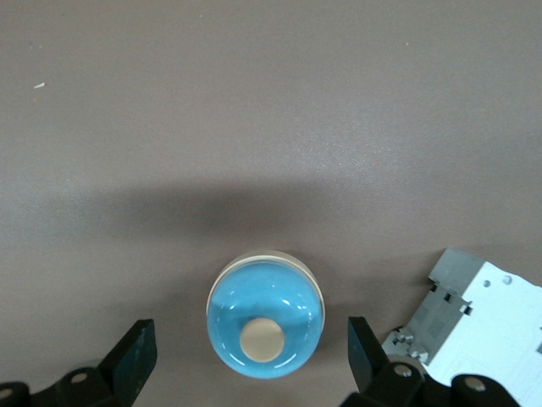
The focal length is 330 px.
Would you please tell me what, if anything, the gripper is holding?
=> The gripper doesn't appear to be holding anything, as its fingers are open with a gap between them.
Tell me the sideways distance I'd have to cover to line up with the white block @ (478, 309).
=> right by 105 mm
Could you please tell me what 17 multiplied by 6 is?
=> 17 multiplied by 6 is 102.
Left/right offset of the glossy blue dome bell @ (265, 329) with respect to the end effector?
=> right by 7 mm
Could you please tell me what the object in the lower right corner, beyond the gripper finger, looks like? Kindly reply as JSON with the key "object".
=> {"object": "a white and grey box-like item with metal parts"}
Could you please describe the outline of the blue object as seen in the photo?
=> It has a round outline.
